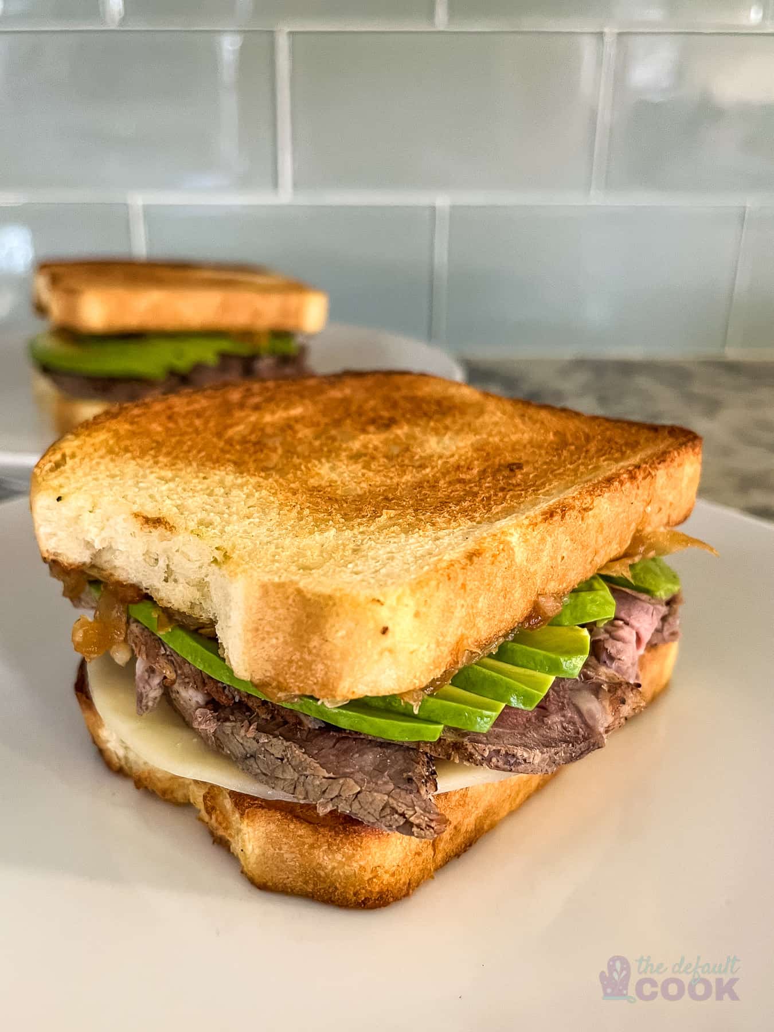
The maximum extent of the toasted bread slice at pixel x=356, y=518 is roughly fourteen centimetres.
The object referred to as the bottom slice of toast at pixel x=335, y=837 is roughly eleven centimetres long.
